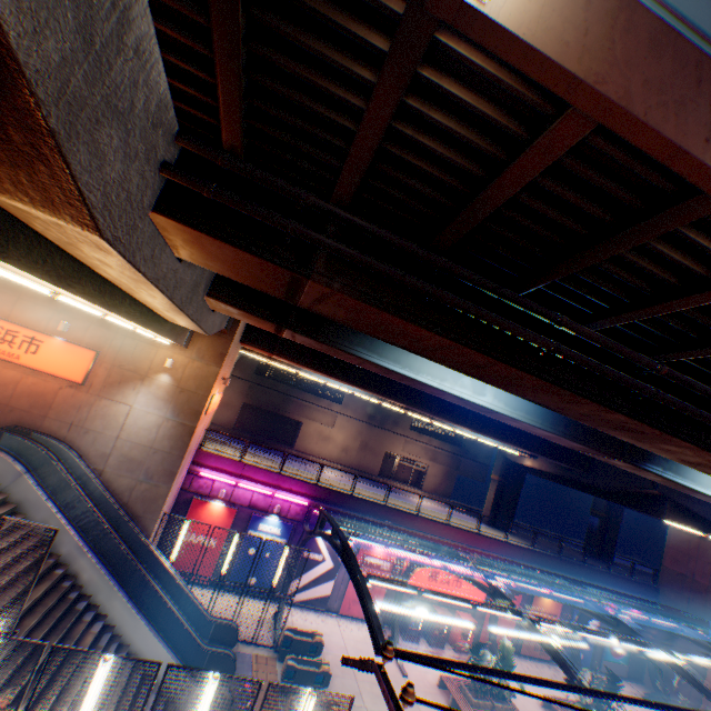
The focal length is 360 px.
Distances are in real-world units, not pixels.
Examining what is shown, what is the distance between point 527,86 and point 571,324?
4425mm

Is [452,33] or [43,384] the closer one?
[452,33]

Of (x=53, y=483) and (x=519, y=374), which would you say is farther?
(x=53, y=483)

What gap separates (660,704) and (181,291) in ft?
63.2

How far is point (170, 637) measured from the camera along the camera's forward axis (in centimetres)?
1415

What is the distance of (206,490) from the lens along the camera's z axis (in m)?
20.9

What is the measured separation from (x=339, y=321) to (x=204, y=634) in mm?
17101

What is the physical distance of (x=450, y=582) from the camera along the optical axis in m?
24.2

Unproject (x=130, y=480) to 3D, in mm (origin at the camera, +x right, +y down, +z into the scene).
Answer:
(-10323, 5735, 16312)

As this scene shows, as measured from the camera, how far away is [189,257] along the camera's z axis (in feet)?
23.0

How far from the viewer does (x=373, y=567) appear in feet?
75.6

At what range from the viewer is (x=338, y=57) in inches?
152

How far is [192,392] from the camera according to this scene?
17266 millimetres

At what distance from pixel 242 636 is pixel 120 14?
22.6 meters

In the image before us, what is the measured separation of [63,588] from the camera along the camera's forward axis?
1113 cm

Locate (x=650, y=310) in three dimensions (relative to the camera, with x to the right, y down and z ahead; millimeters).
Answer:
(4810, -734, 5797)

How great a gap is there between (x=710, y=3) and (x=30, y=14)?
19.6 ft

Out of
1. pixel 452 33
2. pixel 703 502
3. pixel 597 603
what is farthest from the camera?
pixel 703 502

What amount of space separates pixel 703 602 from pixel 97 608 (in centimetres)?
3850

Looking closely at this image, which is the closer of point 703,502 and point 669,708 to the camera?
point 669,708

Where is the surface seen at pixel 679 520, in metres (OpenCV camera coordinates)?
(20.14, 10.26, 22.11)

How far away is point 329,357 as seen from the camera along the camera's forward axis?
22703 millimetres

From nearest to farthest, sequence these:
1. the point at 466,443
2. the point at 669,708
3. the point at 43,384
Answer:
the point at 669,708 → the point at 43,384 → the point at 466,443
